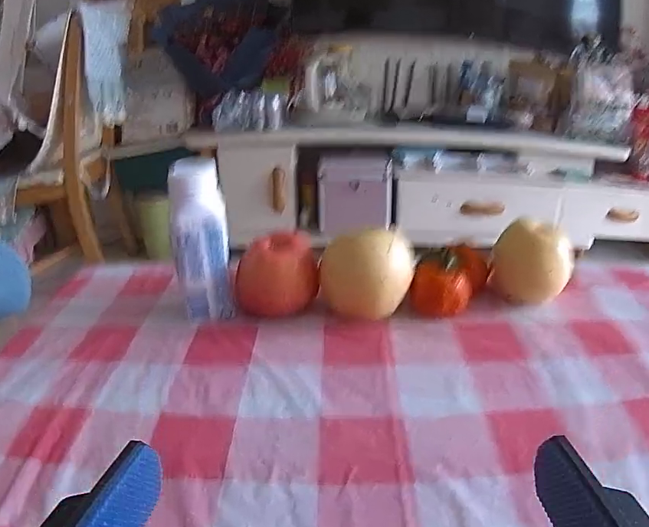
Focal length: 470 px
nearer item, point (377, 47) vs the upright white plastic bottle at pixel (199, 247)	The upright white plastic bottle at pixel (199, 247)
line length the upright white plastic bottle at pixel (199, 247) to point (470, 469)	26.9 cm
deeper of point (434, 275) and point (547, 184)	Point (547, 184)
camera-to-point (568, 462) distance	8.9 cm
